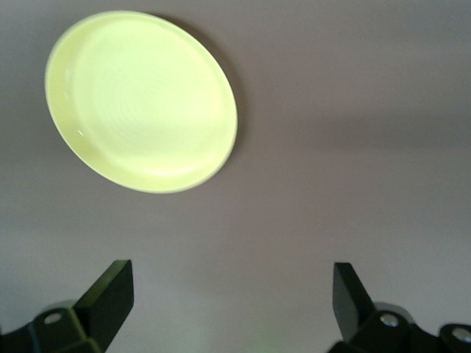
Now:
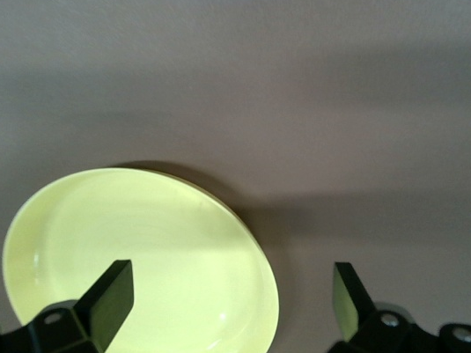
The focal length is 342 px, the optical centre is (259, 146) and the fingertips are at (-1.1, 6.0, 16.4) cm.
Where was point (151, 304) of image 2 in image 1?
[150, 125]
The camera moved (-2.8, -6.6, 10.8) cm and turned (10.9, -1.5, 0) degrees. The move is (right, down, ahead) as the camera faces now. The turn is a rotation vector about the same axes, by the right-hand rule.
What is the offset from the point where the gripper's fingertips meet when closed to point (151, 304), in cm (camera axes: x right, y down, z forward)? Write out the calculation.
In image 1: (150, 125)
Lens distortion: small
Without the rotation = (150, 125) rotated by (-10.9, 1.5, 0) degrees = (159, 190)
Shift in y = 190 - 304 = -114 px
Pixels from centre = 190 - 146 = 44 px
Depth = (focal length * move down - pixels from centre * move ahead) / shift = (342 * (-6.6) - 44 * 10.8) / (-114) = (-2257.2 - 475.2) / (-114) = -2732.4 / (-114) = 24.0 cm
Right of the camera = (x - centre x) * depth / focal length = (151 - 259) * 24.0 / 342 = -7.6 cm
Down from the camera = (y - centre y) * depth / focal length = (304 - 146) * 24.0 / 342 = 11.1 cm
Offset = (right, down, depth) - fingertips = (-7.6, 11.1, 24.0) - (-1.1, 6.0, 16.4) = (-6.5, 5.1, 7.6) cm
Between the fingers? no
